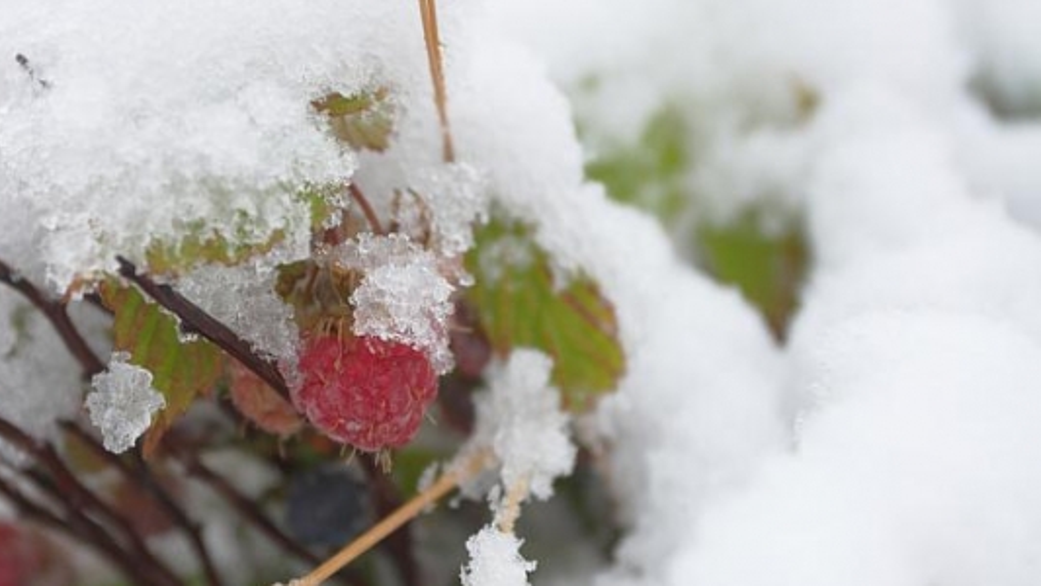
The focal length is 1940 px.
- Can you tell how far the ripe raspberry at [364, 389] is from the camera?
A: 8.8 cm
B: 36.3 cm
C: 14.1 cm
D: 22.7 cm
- D
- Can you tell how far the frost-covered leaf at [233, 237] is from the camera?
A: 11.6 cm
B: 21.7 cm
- B
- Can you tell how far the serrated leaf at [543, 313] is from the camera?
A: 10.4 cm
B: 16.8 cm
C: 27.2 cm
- C
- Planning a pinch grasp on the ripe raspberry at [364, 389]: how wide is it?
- 1.5 cm
